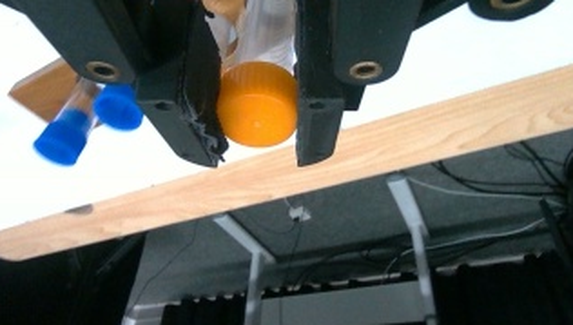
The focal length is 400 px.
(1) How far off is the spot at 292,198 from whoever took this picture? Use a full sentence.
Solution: In camera coordinates, the spot at 292,198 has a depth of 1.56 meters.
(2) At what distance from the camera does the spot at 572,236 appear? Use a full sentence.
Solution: Measured from the camera, the spot at 572,236 is 1.29 meters away.
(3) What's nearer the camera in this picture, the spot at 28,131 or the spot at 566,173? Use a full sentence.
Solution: Of the spot at 28,131 and the spot at 566,173, the camera is closer to the spot at 28,131.
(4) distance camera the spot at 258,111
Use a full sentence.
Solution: From the lens, the spot at 258,111 is about 0.09 meters away.
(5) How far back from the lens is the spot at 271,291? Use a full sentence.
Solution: The spot at 271,291 has a depth from the camera of 2.29 meters.
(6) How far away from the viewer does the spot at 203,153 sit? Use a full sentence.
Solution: The spot at 203,153 has a depth from the camera of 0.10 meters.
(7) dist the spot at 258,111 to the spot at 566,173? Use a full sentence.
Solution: Between the spot at 258,111 and the spot at 566,173, the distance is 1.56 meters.
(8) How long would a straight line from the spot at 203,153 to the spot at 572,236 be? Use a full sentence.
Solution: distance from the spot at 203,153 to the spot at 572,236 is roughly 1.56 meters
